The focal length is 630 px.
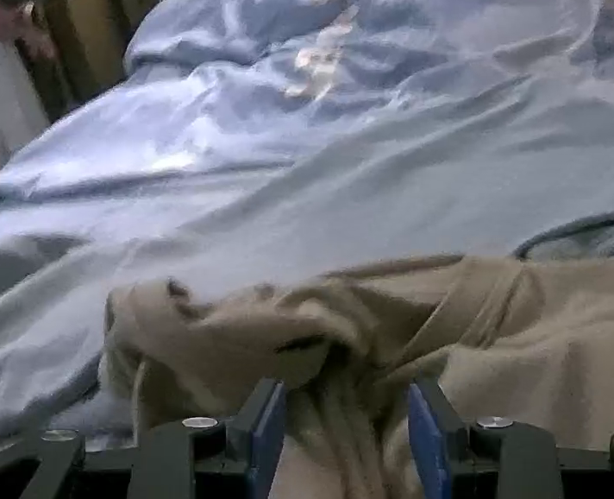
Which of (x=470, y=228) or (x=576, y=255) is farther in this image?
(x=470, y=228)

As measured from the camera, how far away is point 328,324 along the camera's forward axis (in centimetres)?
23.2

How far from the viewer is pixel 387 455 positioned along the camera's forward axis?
0.730 ft

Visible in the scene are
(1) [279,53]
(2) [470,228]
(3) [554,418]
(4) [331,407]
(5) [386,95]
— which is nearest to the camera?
(3) [554,418]

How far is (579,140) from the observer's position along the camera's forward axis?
0.46 meters

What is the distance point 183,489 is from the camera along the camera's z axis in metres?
0.07

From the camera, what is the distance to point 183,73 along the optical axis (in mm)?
1013

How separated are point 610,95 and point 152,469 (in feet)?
1.81

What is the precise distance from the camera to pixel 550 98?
51.1 cm

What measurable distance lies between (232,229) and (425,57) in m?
0.33

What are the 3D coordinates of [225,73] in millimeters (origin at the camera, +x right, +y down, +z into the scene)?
(-115, -243, 872)

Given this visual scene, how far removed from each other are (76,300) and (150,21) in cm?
87.5

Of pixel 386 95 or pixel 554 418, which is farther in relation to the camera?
pixel 386 95

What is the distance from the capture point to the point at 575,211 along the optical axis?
1.236 ft

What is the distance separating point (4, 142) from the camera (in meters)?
1.25

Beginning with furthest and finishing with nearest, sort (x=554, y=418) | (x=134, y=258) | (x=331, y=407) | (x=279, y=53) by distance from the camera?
(x=279, y=53) > (x=134, y=258) > (x=331, y=407) > (x=554, y=418)

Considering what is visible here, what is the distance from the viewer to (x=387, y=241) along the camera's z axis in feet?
1.41

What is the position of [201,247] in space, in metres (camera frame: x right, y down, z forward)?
(-0.080, -0.002, 0.487)

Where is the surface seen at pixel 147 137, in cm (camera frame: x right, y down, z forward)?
(-22.1, -15.3, 86.3)

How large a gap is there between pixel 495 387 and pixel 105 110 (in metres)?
0.89

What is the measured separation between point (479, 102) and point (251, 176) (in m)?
0.22

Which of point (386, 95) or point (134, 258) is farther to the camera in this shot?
point (386, 95)

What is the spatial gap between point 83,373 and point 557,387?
0.26m
